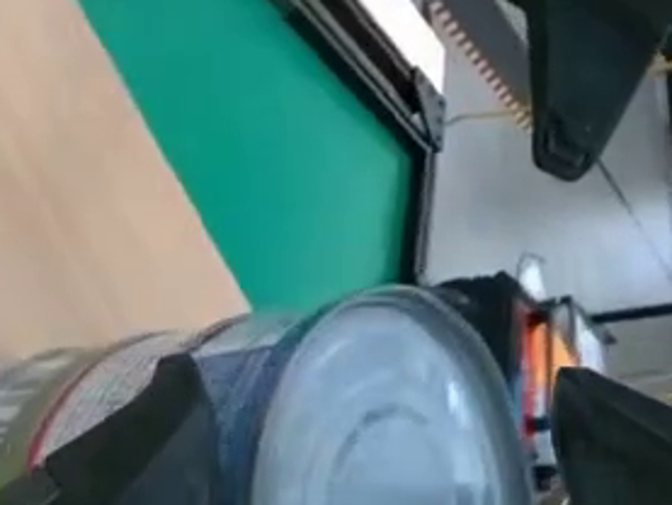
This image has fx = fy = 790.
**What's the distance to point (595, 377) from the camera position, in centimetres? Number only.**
10.0

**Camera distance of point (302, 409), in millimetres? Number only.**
118

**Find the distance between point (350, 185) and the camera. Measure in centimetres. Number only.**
66.4

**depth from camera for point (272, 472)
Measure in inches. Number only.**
4.4

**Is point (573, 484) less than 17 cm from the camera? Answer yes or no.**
Yes

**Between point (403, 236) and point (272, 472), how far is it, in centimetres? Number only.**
61.8

